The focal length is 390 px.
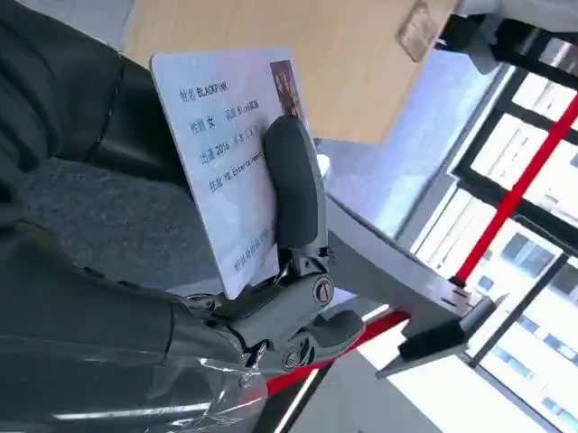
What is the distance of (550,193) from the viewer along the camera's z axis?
292.5 cm

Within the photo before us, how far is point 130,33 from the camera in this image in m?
0.287

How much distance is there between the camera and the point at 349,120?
55.8cm

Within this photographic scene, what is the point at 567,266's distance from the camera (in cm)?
290.3

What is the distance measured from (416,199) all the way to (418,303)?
221.4cm

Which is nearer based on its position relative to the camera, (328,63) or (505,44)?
(328,63)

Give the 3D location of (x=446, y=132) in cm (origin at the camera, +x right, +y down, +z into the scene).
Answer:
(115.6, -61.9, 284.0)

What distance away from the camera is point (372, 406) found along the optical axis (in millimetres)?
2939

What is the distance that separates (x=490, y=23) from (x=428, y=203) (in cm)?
245.4

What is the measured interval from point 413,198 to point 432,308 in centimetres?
215.0

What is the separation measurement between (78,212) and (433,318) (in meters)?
1.101

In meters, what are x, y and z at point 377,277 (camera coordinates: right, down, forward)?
(0.284, 0.195, 1.239)

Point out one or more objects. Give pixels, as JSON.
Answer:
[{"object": "white printed card", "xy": [229, 153]}]

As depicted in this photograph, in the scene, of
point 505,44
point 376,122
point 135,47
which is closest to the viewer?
point 135,47

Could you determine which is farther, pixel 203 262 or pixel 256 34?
pixel 203 262

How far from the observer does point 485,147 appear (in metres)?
3.186

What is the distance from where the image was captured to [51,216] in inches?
44.49

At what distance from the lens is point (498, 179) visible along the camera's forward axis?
10.363ft
